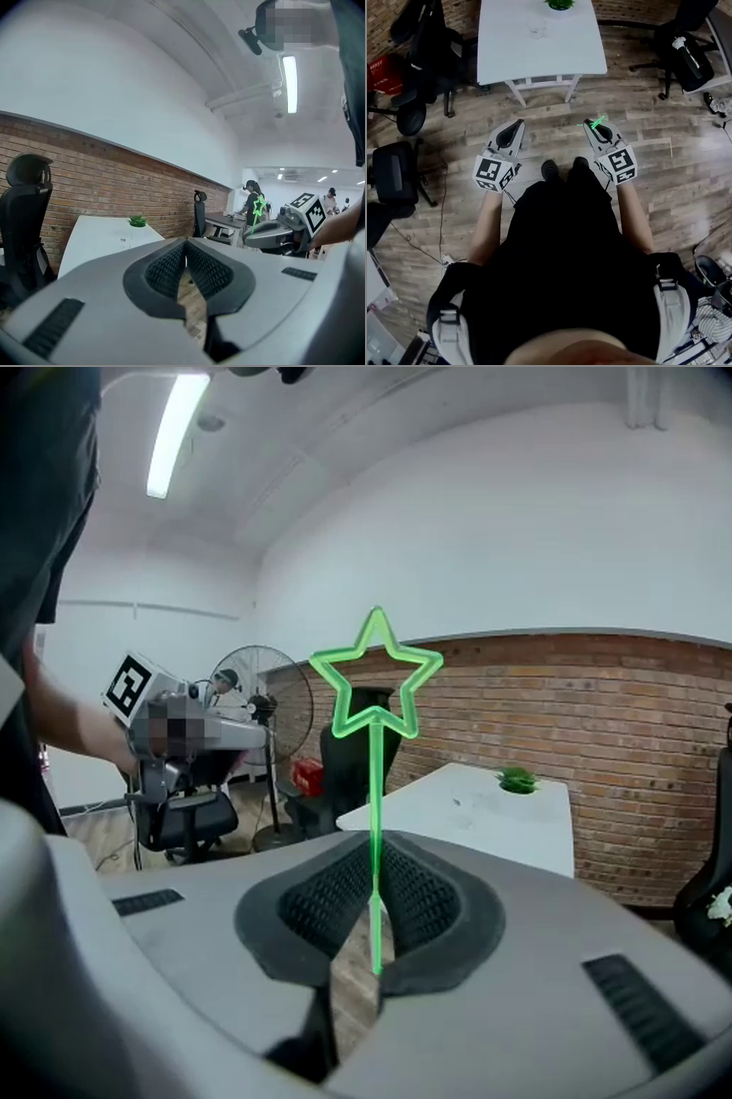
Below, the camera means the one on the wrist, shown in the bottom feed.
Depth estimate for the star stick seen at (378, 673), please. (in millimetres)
Close to 1487 millimetres.
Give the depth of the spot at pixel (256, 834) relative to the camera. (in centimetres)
Somewhere near 155.3 centimetres.
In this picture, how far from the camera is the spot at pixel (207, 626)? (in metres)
Close to 2.186 metres.
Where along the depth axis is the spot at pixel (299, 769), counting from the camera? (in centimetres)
It's roughly 194.4 centimetres from the lens.
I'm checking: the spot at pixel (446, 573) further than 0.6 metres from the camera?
yes
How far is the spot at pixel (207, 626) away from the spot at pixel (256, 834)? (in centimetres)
Roughly 245.3 centimetres in a straight line.
